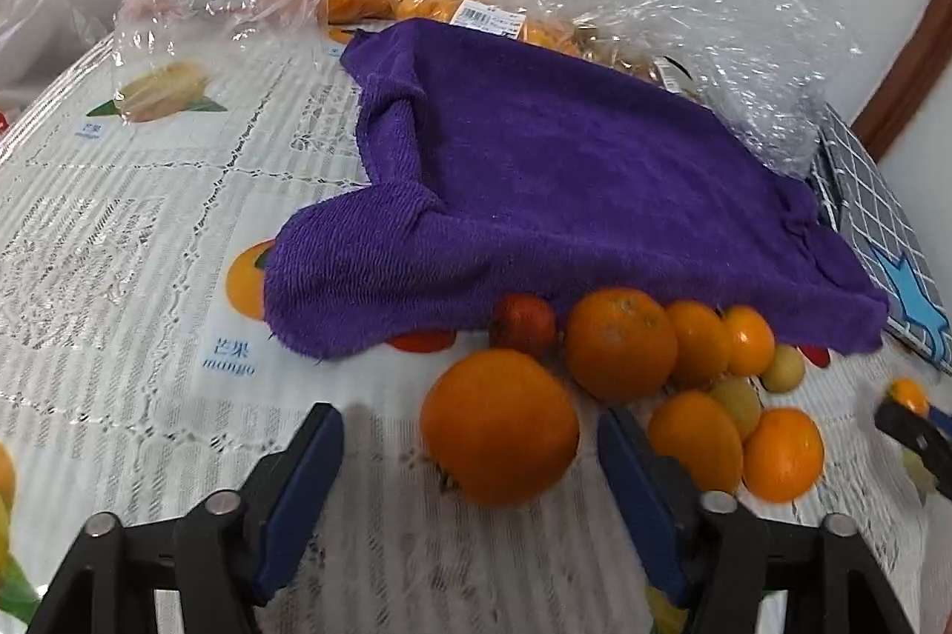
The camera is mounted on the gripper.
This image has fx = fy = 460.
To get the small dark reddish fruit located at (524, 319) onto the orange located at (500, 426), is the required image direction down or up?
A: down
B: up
A
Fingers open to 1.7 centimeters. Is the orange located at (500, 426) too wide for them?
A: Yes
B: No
A
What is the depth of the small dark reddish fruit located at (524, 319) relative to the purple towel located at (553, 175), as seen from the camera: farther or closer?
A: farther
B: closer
B
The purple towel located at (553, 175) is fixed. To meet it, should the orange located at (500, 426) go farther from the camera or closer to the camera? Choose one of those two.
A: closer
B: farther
B
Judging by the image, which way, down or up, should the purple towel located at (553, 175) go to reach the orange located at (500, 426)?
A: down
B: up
A
